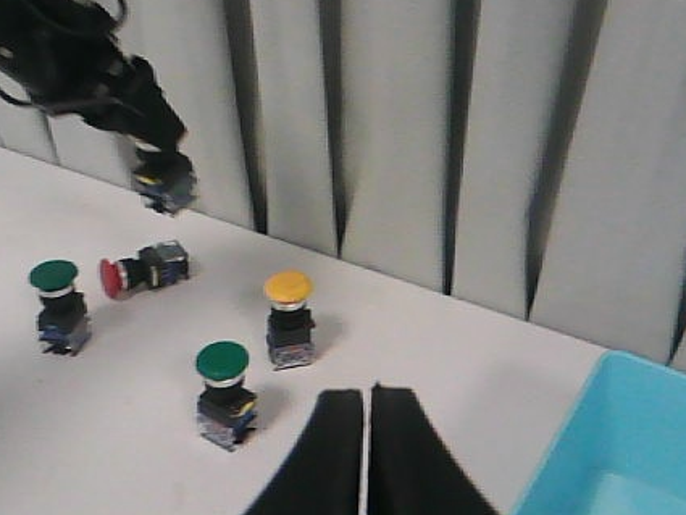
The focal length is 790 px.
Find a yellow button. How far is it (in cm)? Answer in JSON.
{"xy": [288, 288], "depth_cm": 64.1}
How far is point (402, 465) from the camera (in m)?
0.089
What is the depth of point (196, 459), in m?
0.593
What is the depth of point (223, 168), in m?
0.825
